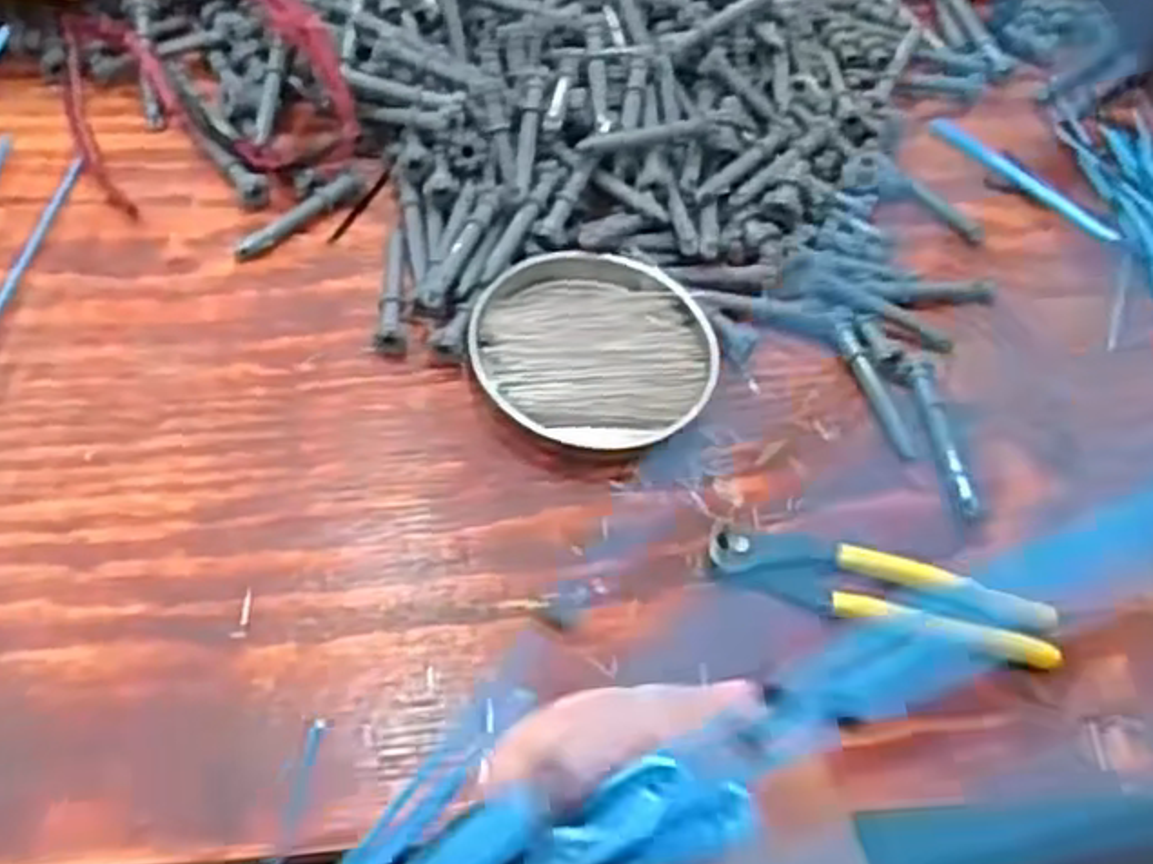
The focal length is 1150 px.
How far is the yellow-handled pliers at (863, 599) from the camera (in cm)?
55.9
